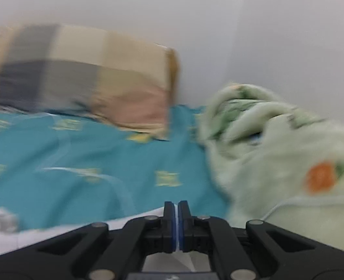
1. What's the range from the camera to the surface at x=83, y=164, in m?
0.445 m
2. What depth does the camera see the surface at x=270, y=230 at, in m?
0.081 m
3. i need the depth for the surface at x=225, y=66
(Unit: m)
1.111 m
